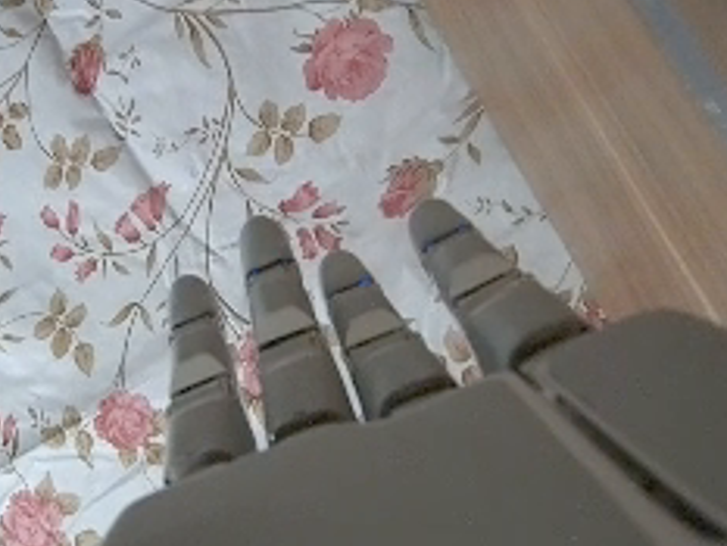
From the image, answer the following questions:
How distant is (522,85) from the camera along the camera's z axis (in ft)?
1.31

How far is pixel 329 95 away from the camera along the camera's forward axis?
1.705 ft

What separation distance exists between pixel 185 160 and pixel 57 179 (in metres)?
0.12

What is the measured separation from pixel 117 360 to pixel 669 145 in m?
0.41

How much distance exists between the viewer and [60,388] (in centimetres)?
53.1

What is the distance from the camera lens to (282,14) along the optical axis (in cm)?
52.5

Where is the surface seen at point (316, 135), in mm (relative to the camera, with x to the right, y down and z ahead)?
(-39, -95, 519)

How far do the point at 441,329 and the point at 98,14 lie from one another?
1.186ft

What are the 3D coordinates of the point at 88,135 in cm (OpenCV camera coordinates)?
(-22.9, -10.5, 53.8)

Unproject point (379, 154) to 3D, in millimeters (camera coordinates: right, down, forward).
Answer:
(6, -80, 514)

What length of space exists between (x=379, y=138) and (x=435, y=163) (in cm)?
4.3

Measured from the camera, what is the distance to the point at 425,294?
50.6 cm

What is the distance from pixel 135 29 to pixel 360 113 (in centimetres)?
19.8

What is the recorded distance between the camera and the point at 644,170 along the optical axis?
12.58 inches

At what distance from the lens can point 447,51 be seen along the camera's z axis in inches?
20.19

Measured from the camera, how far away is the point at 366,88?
51.7 cm

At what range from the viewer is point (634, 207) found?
13.78 inches
